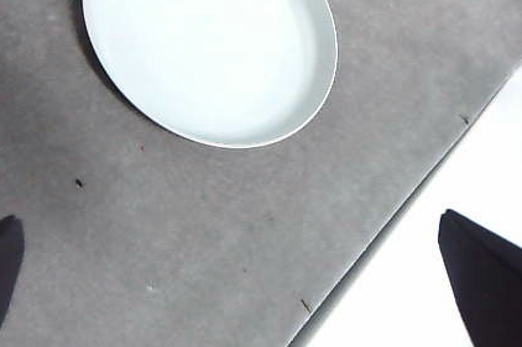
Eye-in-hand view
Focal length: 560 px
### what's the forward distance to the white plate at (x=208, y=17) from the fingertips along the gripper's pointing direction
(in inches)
11.3 inches

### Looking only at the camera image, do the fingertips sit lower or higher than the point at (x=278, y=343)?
higher

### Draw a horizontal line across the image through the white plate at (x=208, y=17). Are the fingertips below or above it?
below

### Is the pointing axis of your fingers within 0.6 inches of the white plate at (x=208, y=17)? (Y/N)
N

